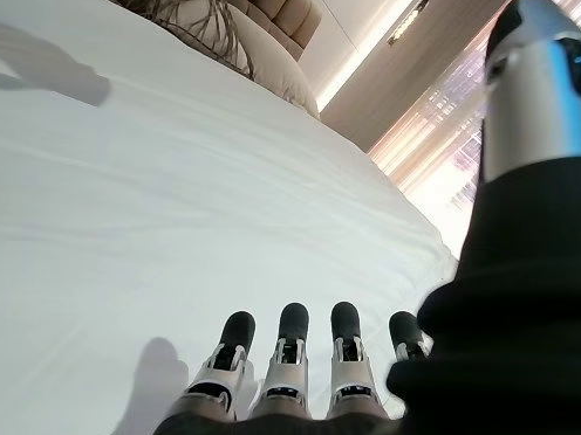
(1) the depth at the patterned pillow @ <199, 5>? Tell me briefly.
Solution: Somewhere near 106.4 cm.
(2) the depth at the surface at <177, 19>? Tell me briefly.
Solution: Somewhere near 101.8 cm.
(3) the depth at the surface at <114, 350>? Tell me briefly.
Solution: Somewhere near 18.1 cm.
(4) the depth at the surface at <76, 187>? Tell me briefly.
Solution: Somewhere near 24.8 cm.
(5) the depth at the surface at <455, 183>? Tell me briefly.
Solution: Somewhere near 283.4 cm.
(6) the depth at the surface at <466, 8>? Tell me briefly.
Solution: Somewhere near 241.6 cm.
(7) Depth of the surface at <578, 4> from the viewer? Tell me briefly.
Solution: 206.0 cm.
